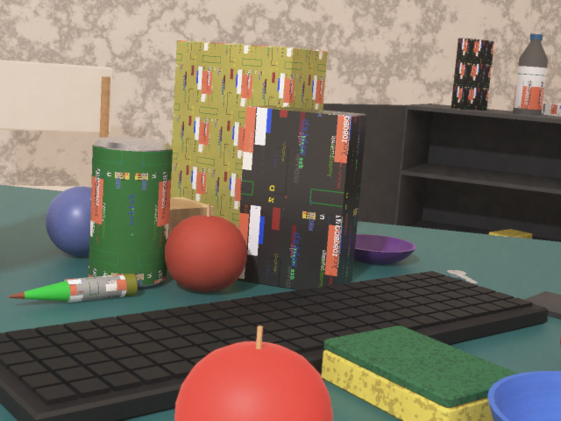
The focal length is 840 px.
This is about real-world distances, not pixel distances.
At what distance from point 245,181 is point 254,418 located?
40.2 centimetres

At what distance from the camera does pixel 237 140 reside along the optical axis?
819 mm

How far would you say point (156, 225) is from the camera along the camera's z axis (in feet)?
2.288

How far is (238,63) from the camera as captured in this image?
0.808 metres

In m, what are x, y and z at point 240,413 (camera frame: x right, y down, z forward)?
(-0.017, 0.085, 0.352)

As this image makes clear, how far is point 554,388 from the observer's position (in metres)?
0.462

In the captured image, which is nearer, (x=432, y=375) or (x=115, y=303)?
(x=432, y=375)

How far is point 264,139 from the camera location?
726 mm

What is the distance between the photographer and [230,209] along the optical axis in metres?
0.832

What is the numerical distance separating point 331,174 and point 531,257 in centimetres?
34.6

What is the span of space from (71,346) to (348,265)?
0.313m

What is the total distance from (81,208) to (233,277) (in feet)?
0.561

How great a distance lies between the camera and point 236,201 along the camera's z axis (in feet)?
2.713

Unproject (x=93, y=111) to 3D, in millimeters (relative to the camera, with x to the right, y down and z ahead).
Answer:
(-602, -317, 2702)

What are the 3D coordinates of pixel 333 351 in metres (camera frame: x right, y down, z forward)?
(0.033, 0.087, 0.518)

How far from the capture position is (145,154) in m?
0.679

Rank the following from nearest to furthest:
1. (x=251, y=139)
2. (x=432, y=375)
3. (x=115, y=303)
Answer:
(x=432, y=375)
(x=115, y=303)
(x=251, y=139)

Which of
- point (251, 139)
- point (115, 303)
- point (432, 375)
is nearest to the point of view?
point (432, 375)

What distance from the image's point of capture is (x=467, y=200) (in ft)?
7.517

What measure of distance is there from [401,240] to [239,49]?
267 millimetres

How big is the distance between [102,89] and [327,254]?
2.104m
